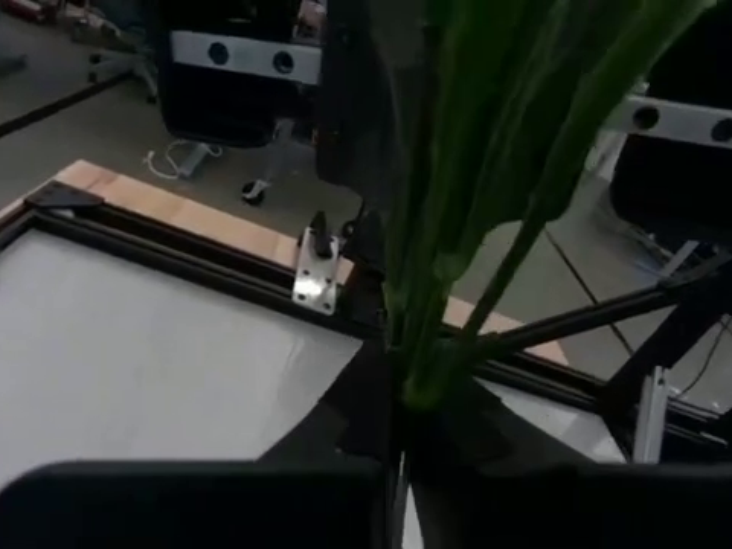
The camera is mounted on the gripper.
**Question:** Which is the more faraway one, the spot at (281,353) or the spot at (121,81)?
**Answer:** the spot at (121,81)

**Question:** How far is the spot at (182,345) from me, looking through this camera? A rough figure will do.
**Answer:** 0.46 m

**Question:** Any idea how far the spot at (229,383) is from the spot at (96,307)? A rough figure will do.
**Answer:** 0.15 m

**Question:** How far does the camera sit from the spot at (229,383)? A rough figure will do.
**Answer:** 0.45 m

